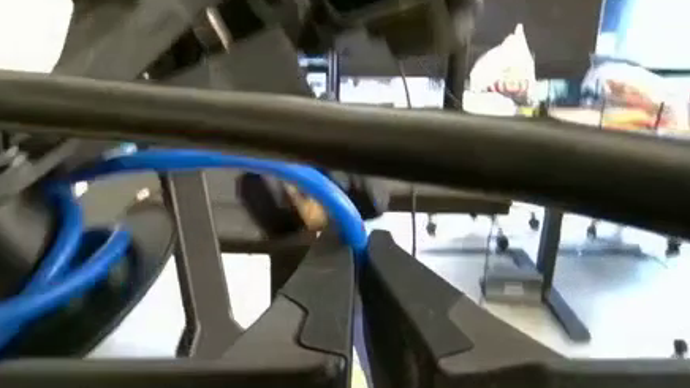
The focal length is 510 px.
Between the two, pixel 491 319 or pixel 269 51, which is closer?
pixel 491 319

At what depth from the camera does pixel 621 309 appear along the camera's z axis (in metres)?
2.29

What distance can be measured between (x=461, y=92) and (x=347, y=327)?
123.5 cm

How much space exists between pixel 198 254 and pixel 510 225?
272.0 centimetres

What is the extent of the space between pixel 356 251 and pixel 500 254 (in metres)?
2.68

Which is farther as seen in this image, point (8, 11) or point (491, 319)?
point (8, 11)

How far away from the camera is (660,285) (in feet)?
8.15

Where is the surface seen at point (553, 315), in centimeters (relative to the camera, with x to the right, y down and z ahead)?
(85.7, 50.2, 221.4)

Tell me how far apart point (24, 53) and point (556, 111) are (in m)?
2.45

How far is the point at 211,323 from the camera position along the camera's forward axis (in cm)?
49.0

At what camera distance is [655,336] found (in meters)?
2.12

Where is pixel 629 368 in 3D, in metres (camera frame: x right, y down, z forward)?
(0.020, 0.012, 0.037)

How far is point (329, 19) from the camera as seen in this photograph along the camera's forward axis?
0.543 ft

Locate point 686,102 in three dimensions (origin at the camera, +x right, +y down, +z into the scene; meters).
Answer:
(1.239, -0.338, 1.926)

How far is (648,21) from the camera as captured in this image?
10.442 ft

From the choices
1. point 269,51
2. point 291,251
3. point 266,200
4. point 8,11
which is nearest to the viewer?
point 269,51

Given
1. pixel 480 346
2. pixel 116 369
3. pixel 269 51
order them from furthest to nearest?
pixel 269 51
pixel 480 346
pixel 116 369

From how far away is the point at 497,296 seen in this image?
232.8 cm

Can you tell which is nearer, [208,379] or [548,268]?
[208,379]

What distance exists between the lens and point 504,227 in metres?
2.97

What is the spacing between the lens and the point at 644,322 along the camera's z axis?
220.4 centimetres

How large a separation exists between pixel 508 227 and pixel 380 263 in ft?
9.93

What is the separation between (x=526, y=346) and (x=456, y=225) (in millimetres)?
3021
